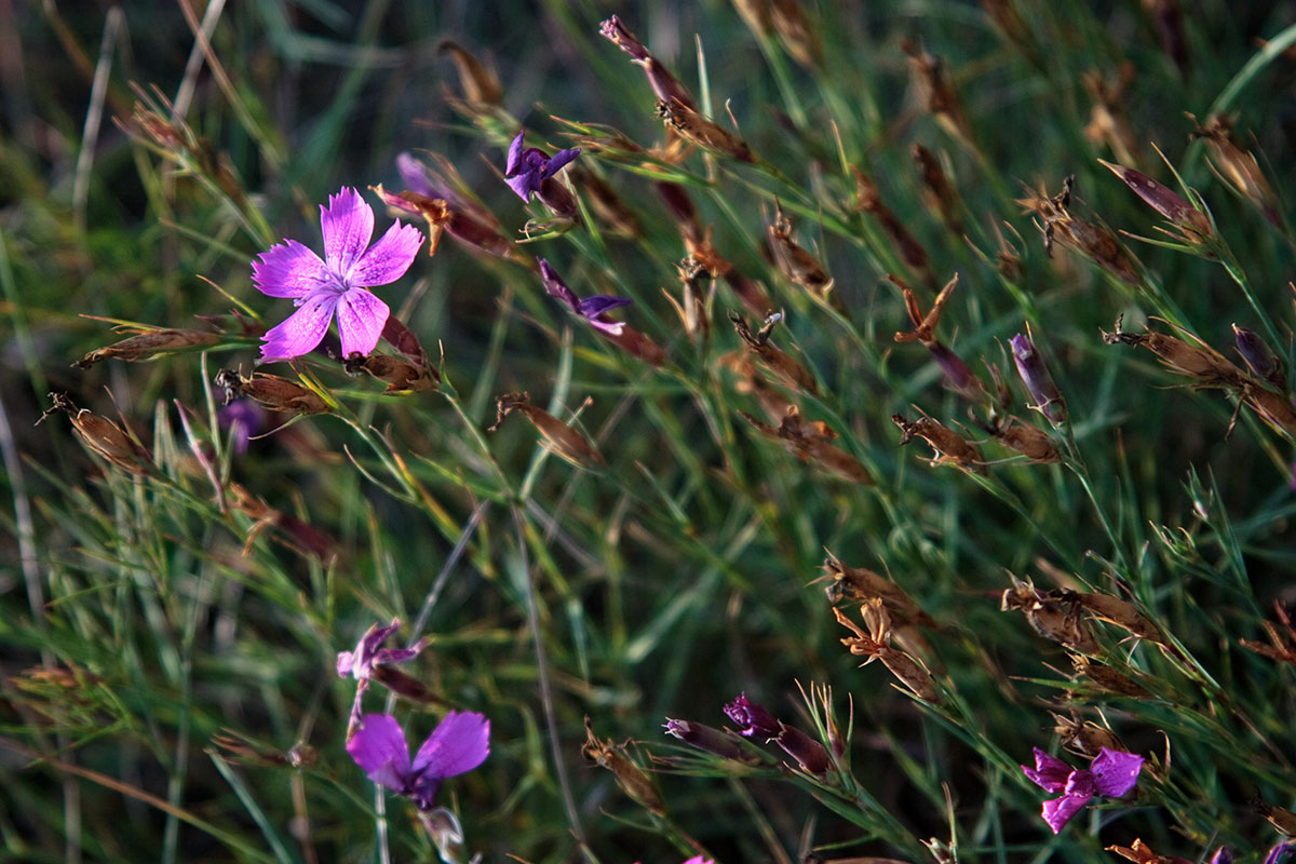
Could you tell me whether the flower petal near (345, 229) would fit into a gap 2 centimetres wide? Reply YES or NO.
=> YES
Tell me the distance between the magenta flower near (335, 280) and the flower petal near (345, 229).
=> 0.8 centimetres
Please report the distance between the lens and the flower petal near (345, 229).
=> 22.7 centimetres
